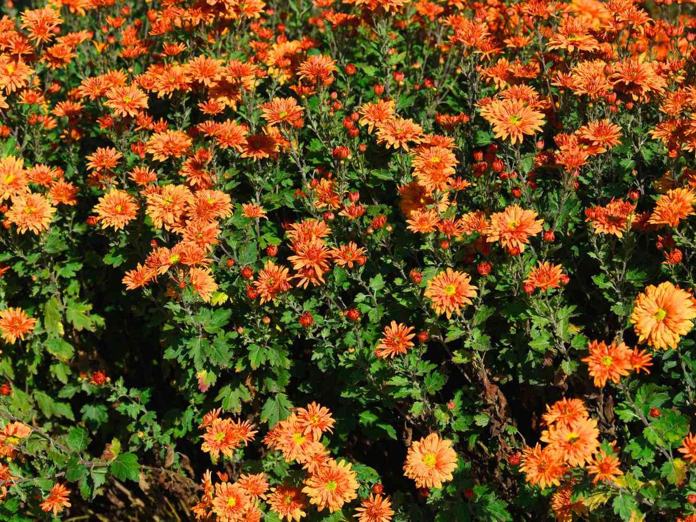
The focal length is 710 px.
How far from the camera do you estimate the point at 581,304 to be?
344cm

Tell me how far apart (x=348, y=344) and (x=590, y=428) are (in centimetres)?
111

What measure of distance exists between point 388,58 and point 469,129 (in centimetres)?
63

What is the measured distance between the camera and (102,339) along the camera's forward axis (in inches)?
175

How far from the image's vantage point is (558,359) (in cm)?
317

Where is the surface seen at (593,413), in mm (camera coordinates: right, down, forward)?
(1030, 642, 2973)

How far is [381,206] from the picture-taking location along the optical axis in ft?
11.4

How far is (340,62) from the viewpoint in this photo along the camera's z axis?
4115mm

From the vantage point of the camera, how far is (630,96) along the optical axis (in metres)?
3.42

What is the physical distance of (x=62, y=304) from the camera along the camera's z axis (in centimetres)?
410

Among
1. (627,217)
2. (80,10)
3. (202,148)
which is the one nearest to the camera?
(627,217)

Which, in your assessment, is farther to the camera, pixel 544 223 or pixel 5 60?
pixel 5 60

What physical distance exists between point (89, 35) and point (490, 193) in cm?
281

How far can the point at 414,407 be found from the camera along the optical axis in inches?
120

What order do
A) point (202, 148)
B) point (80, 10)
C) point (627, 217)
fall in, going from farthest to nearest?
1. point (80, 10)
2. point (202, 148)
3. point (627, 217)

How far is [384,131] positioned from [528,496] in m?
1.73

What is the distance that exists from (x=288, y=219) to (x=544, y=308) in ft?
5.41

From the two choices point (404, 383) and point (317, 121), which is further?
point (317, 121)

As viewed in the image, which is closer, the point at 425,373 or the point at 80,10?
the point at 425,373

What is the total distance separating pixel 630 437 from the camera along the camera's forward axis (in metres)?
2.90

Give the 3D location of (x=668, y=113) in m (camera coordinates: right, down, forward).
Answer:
(1.49, -0.68, 3.28)

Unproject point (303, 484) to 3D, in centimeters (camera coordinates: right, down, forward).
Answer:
(-20, 101, 323)

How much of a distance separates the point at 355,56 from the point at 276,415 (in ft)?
7.41
